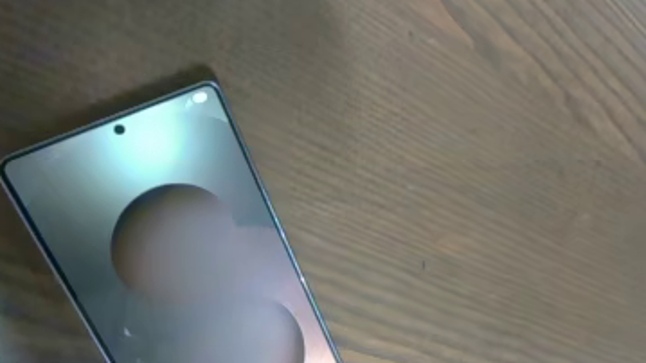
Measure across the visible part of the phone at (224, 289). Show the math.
Real span ~ 7.6 cm
Edge pixels: (100, 345), (294, 259)
Apparent span = sqrt((294 - 100)**2 + (345 - 259)**2) = 212 px
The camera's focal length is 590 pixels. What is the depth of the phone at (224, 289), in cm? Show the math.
Depth = focal length * real span / apparent span = 590 * 7.6 / 212 = 21.2 cm
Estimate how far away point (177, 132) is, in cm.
21.0
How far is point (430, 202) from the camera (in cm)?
30.0
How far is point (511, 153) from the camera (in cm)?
33.4
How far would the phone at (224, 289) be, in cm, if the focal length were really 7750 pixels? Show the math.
Depth = focal length * real span / apparent span = 7750 * 7.6 / 212 = 277.8 cm
